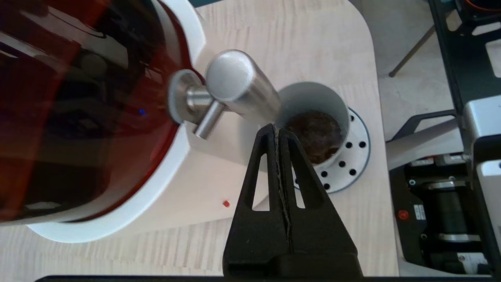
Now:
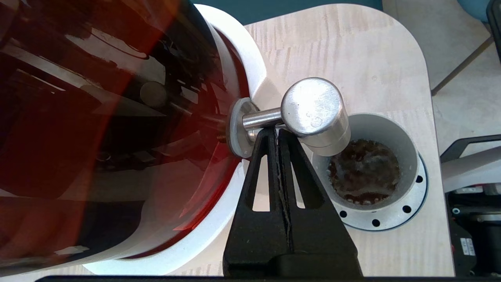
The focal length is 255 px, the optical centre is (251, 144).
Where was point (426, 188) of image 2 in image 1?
[368, 153]
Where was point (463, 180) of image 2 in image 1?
[416, 153]
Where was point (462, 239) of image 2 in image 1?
[415, 206]
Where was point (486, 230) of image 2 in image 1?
[436, 196]
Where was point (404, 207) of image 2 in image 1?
[351, 171]
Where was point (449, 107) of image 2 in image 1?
[406, 87]
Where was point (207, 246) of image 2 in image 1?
[153, 200]
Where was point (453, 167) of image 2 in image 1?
[409, 141]
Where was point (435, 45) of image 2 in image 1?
[394, 28]
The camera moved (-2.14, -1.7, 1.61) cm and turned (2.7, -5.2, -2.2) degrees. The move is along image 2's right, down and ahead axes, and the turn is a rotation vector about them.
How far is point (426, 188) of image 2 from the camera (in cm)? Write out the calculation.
In image 1: (368, 153)
Lens distortion: small
Without the rotation = (368, 153) rotated by (-2.7, 5.2, 2.2) degrees = (397, 171)
Disparity in x = 397 - 426 = -29 px
Pixels from centre = 397 - 251 = 146 px
Depth = (focal length * move right - pixels from centre * move ahead) / disparity = (255 * (-2.14) - 146 * 1.61) / (-29) = (-545.7 - 235.06) / (-29) = -780.76 / (-29) = 26.9 cm
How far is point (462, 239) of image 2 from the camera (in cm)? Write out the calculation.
In image 1: (415, 206)
Lens distortion: small
Without the rotation = (415, 206) rotated by (-2.7, 5.2, 2.2) degrees = (449, 231)
Disparity in x = 449 - 462 = -13 px
Pixels from centre = 449 - 251 = 198 px
Depth = (focal length * move right - pixels from centre * move ahead) / disparity = (255 * (-2.14) - 198 * 1.61) / (-13) = (-545.7 - 318.78) / (-13) = -864.48 / (-13) = 66.5 cm
